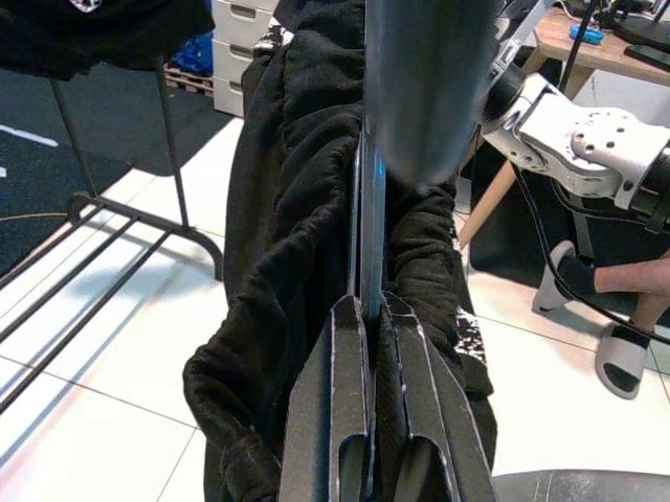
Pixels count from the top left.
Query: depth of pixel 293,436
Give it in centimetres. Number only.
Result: 6.6
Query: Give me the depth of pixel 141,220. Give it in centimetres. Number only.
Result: 104.7
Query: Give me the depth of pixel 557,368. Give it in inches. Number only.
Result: 44.7
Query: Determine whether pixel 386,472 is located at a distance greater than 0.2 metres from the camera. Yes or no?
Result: no
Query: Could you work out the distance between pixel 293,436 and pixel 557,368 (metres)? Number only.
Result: 1.256
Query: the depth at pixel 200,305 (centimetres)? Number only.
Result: 105.1
